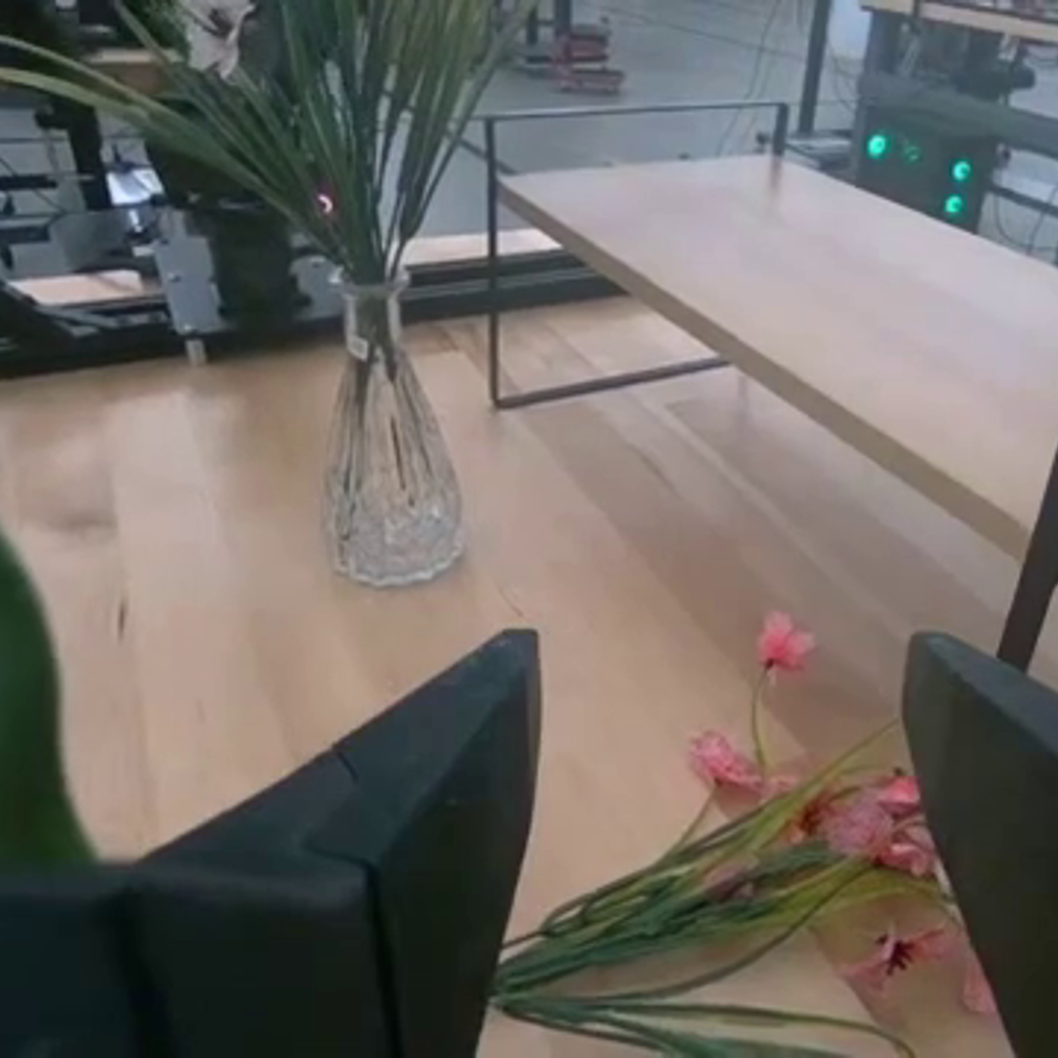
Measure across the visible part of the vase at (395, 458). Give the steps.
Physical size ≈ 14.6 cm
Edge pixels: (395, 280), (395, 583)
Size in pixels = 583 - 280 = 303 px
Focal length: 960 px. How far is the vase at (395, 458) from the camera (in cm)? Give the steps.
Depth = focal length × physical size / size in pixels = 960 × 14.6 / 303 = 46.3 cm
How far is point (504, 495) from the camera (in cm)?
54.1
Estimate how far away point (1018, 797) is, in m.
0.081
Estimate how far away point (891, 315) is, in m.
0.401
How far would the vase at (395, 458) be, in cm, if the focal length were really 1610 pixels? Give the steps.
Depth = focal length × physical size / size in pixels = 1610 × 14.6 / 303 = 77.6 cm
